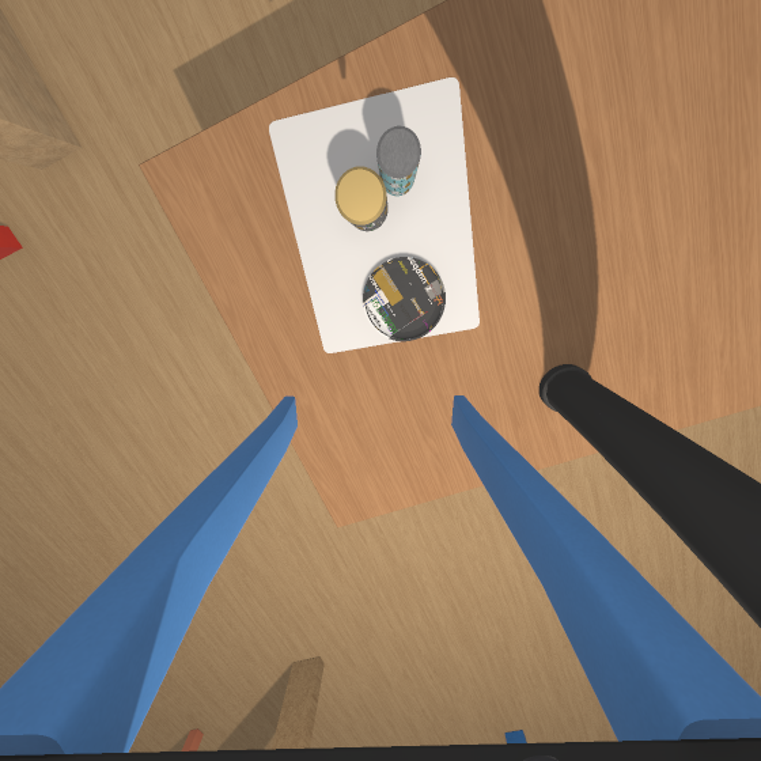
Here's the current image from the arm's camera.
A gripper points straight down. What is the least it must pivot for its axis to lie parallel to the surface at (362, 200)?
90 degrees
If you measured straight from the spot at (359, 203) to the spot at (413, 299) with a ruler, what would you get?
19.5 cm
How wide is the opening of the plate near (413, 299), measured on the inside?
13.4 cm
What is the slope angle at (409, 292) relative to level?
0 degrees
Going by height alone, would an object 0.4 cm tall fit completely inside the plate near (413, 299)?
yes
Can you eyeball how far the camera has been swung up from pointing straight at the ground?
20 degrees
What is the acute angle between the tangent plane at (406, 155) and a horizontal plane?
0 degrees
